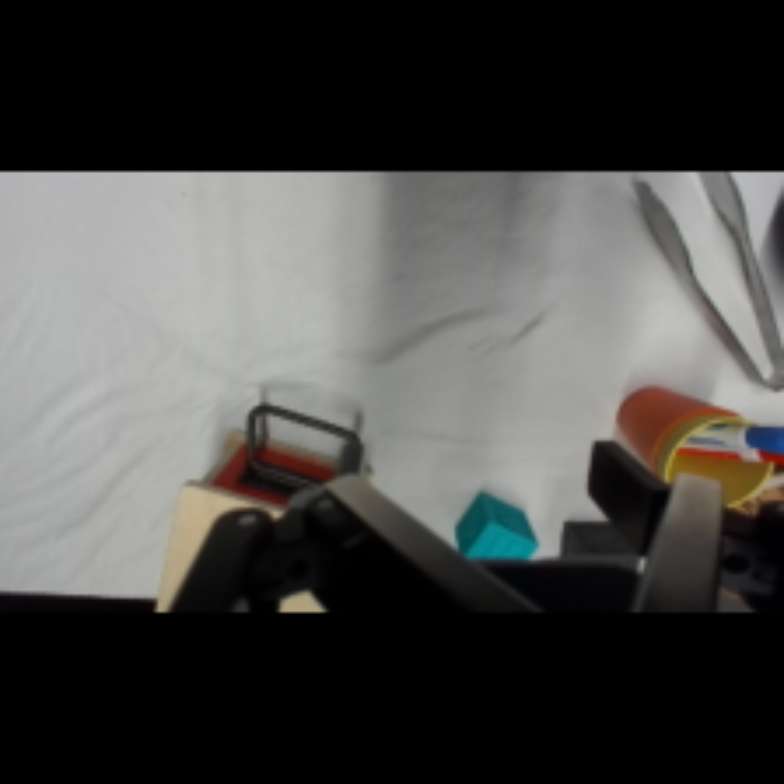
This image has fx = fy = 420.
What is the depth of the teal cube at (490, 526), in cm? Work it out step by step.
Real size: about 7.0 cm
Edges: (460, 526), (530, 526)
Size in the image = 530 - 460 = 70 px
Depth = focal length * real size / size in the image = 420 * 7.0 / 70 = 42.0 cm
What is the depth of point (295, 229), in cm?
36.8
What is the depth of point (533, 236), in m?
0.37
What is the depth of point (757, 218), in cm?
35.9
